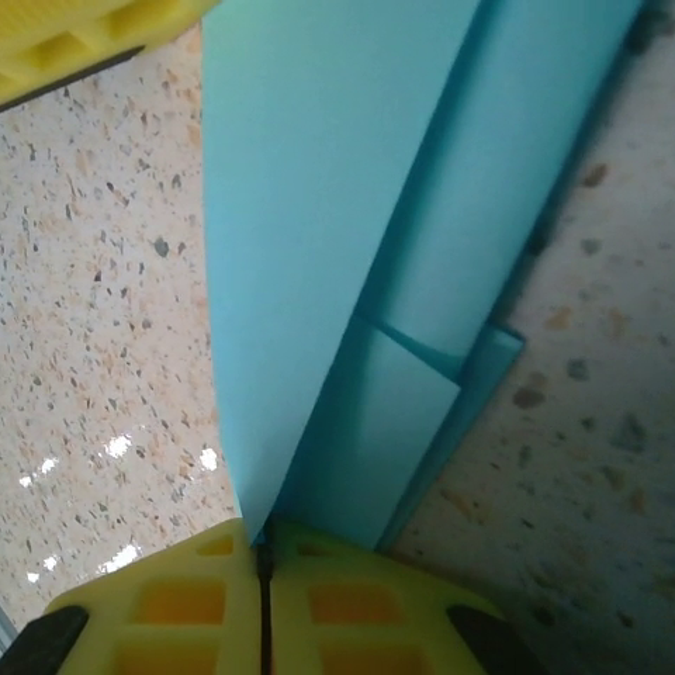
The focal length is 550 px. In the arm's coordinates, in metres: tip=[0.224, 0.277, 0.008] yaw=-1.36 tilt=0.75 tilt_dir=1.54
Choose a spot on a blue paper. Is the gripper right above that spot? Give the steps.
Blue paper: pixel (322, 90)
Going straight down, the gripper lands at: (275, 540)
Offset right in the image ≈ 0.013 m
Offset up in the image ≈ 0.070 m
Image right, in the arm's axes = (cos(yaw), sin(yaw)) = (cos(-1.36), sin(-1.36)) = (0.209, -0.978)
Image up, in the arm's axes = (-sin(yaw), cos(yaw)) = (0.978, 0.209)
Move = offset right · image right + offset up · image up = 0.013 · (0.209, -0.978) + 0.070 · (0.978, 0.209) = (0.071, 0.002) m
Target = tip + move = (0.224, 0.277) + (0.071, 0.002) = (0.295, 0.279) m
Length of the move = √(0.071² + 0.002²) = 0.071 m
Lined up (within 0.02 m)? 0.071 ≥ 0.02, so no
